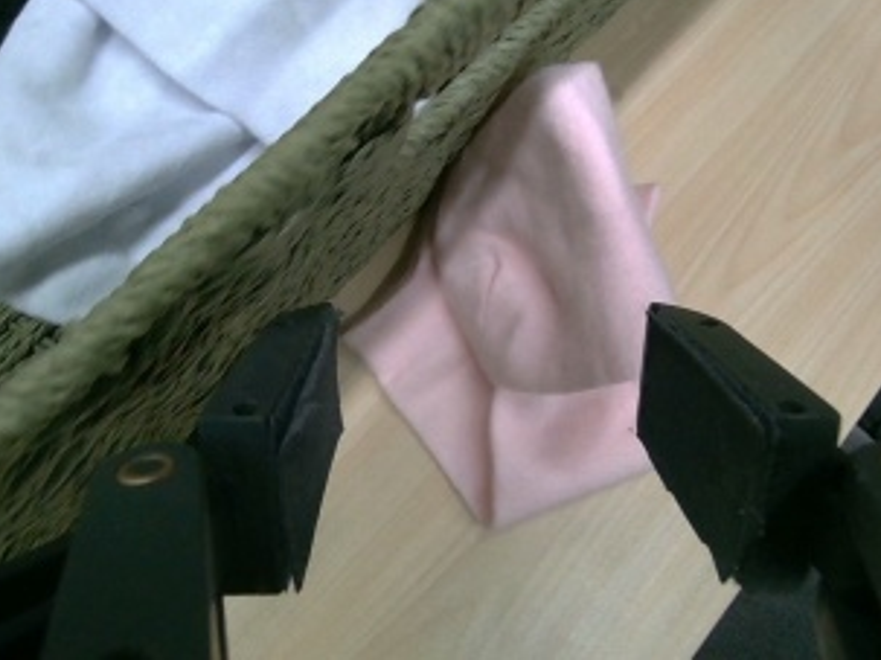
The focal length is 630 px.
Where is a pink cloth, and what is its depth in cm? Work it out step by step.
Position in the image: (501, 347)
Endpoints: (454, 167), (605, 485)
Size in the image = sqrt((605 - 454)^2 + (485 - 167)^2) = 352 px
True size: about 11.2 cm
Depth = focal length * true size / size in the image = 630 * 11.2 / 352 = 20.0 cm
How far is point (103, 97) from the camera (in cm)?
17.3
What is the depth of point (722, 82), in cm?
24.3
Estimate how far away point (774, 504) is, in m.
0.072
